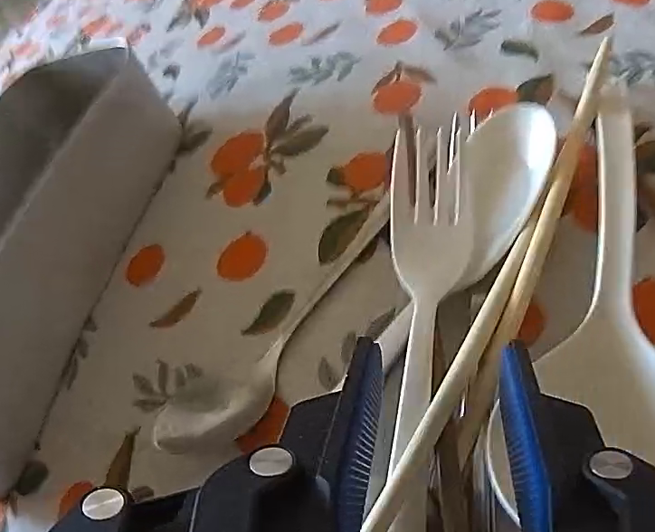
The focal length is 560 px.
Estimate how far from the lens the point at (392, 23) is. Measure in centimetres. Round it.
26cm.
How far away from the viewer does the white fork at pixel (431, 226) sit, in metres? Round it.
0.17m.
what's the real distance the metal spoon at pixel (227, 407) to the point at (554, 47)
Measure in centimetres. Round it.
19cm.
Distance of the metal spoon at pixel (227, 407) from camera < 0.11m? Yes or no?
No.
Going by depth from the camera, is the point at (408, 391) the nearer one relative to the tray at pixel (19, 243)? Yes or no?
Yes.
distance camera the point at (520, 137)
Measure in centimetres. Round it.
16cm.
